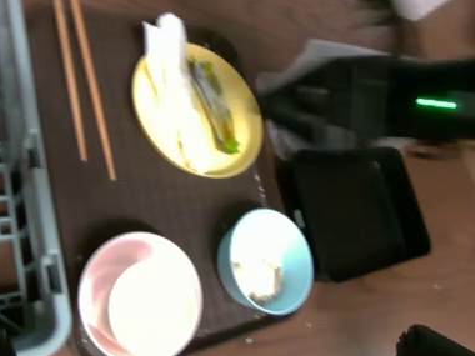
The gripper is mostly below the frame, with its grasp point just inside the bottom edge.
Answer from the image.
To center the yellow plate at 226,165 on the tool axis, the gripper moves 3 cm to the right and 11 cm down.
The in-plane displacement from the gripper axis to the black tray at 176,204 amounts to 3 cm to the left and 13 cm down.
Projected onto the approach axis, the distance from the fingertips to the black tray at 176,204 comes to 35 cm.
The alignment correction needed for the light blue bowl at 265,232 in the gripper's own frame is 8 cm to the right and 18 cm down.
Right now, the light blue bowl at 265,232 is 41 cm from the gripper tips.
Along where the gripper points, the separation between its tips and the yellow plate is 42 cm.
